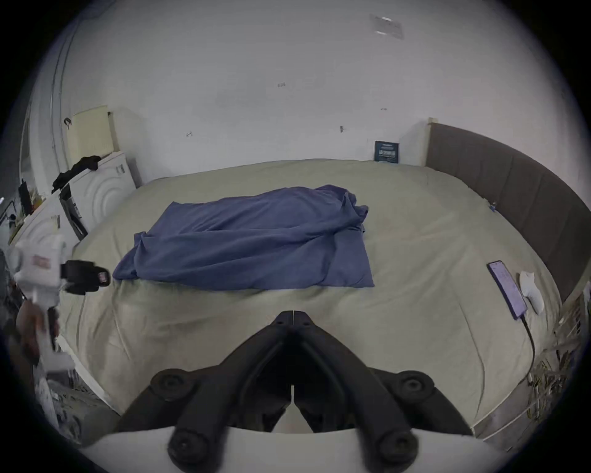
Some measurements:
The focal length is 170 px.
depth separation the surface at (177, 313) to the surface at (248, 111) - 60.6 centimeters
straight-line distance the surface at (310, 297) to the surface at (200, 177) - 90.4 centimeters
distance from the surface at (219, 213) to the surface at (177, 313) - 28.3 centimeters
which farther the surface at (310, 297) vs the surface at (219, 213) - the surface at (219, 213)
